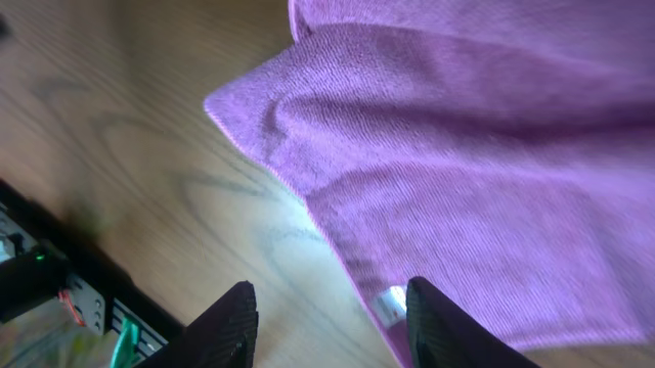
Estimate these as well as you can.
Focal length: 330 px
> If this photo were mirrored horizontally, on which side of the gripper would the tag at [387, 305] appear, right or left?
A: left
B: right
A: left
> To group a napkin with the cloth at [446, 118], which side of the photo, right or left, should it be placed on?
A: left
B: right
B: right
> If only the left half of the picture were kept, would the part of the cloth at [446, 118] be cropped out?
A: no
B: yes
B: yes
